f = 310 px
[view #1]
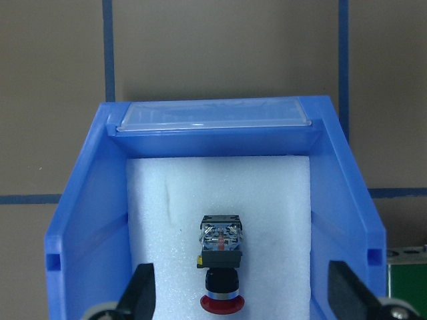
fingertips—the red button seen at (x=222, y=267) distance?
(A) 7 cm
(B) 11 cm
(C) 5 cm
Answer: (B) 11 cm
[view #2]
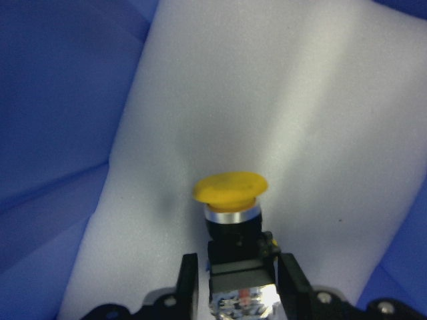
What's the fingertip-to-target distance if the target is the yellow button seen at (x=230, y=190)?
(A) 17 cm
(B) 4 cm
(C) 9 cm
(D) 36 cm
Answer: (B) 4 cm
